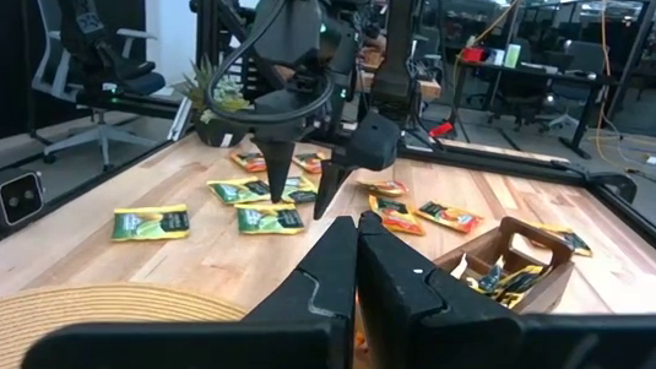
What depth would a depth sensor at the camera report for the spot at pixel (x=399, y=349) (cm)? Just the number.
7.2

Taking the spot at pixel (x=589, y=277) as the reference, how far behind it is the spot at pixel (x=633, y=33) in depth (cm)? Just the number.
329.1

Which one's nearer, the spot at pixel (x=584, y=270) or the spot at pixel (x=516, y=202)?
spot at pixel (x=584, y=270)

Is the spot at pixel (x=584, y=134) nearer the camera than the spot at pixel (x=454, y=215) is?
Nope

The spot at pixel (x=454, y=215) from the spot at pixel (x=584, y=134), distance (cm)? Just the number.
436.5

